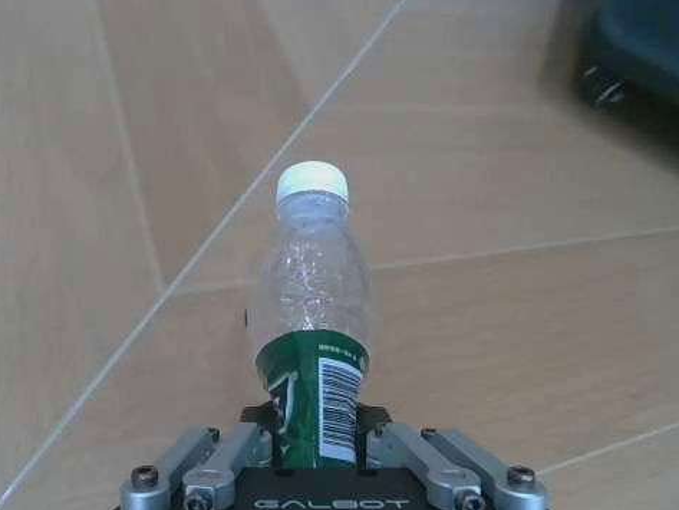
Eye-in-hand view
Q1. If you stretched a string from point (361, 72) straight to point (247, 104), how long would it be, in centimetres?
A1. 11.6 cm.

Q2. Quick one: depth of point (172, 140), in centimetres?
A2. 35.4 cm.

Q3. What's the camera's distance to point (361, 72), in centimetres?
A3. 47.0 cm.

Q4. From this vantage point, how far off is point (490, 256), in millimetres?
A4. 398 mm.

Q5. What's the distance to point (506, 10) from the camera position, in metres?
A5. 0.625 m.

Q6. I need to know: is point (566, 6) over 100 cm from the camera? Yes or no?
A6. No.

